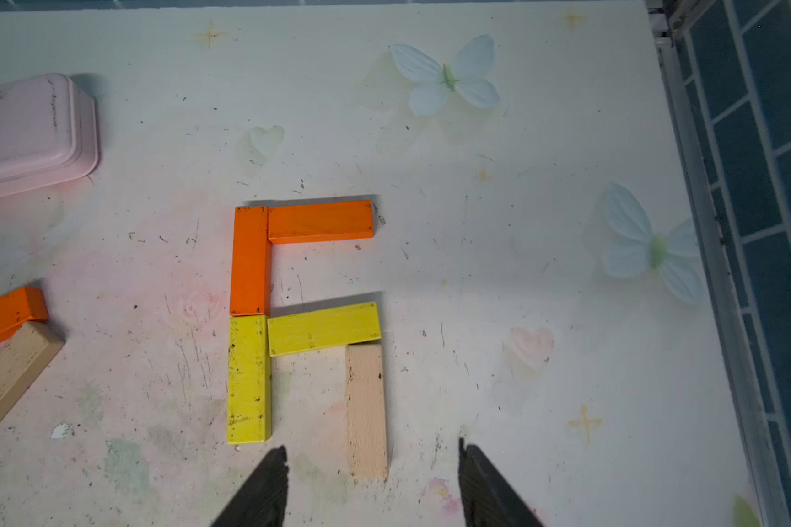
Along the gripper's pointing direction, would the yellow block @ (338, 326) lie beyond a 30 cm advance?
nope
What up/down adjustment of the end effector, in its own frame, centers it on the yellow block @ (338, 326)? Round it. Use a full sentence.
The up/down offset of the yellow block @ (338, 326) from the tool axis, in the gripper frame, is 5 cm down.
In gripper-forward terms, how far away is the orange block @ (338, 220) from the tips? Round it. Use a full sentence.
The approach-axis offset between the TCP and the orange block @ (338, 220) is 20 cm.
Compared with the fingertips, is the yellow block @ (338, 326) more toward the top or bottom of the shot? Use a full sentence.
The yellow block @ (338, 326) is nearer the top of the shot than the fingertips.
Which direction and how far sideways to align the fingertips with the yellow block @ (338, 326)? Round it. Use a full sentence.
The side offset from the fingertips to the yellow block @ (338, 326) works out to 2 cm left.
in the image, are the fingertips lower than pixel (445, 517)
Nope.
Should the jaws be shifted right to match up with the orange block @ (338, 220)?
nope
